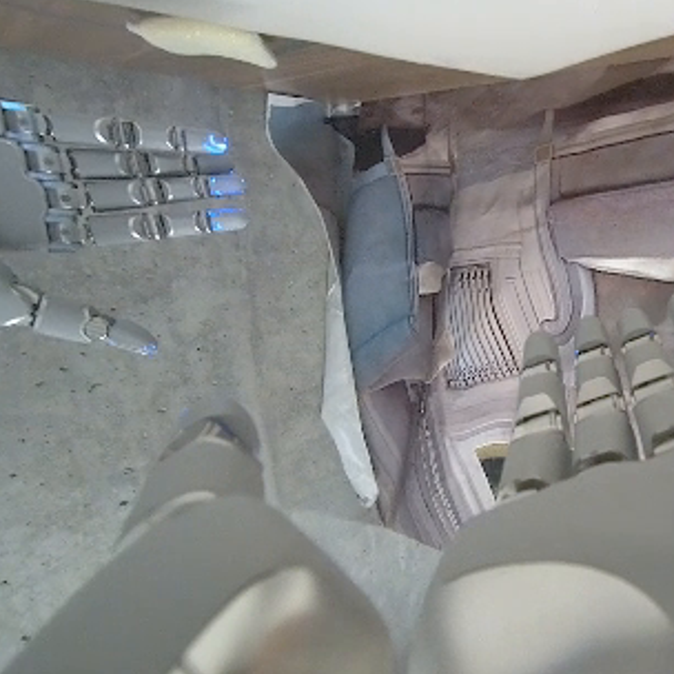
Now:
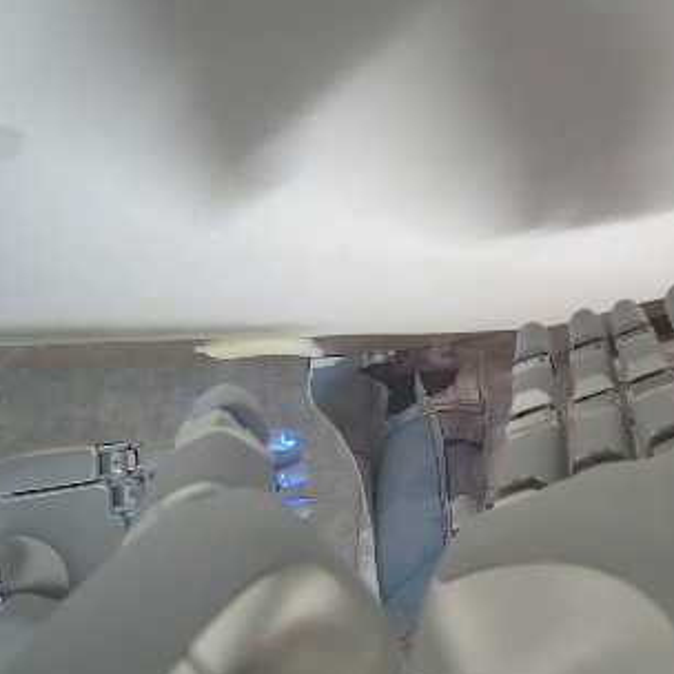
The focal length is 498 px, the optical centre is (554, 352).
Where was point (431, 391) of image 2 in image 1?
[399, 150]
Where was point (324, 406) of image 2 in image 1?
[286, 151]
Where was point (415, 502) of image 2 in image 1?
[382, 263]
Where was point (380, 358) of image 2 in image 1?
[345, 108]
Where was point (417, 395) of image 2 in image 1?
[385, 153]
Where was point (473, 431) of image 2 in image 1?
[441, 195]
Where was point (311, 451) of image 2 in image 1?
[273, 198]
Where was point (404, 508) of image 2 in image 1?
[371, 268]
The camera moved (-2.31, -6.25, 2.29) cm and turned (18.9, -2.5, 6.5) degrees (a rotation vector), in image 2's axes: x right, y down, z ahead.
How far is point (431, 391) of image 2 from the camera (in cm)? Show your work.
In image 1: (399, 150)
Lens distortion: small, but non-square pixels can throw off triangulation
Depth ~ 96.8 cm
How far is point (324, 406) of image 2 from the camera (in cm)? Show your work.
In image 1: (286, 151)
Lens distortion: small, but non-square pixels can throw off triangulation
Depth ~ 97.9 cm
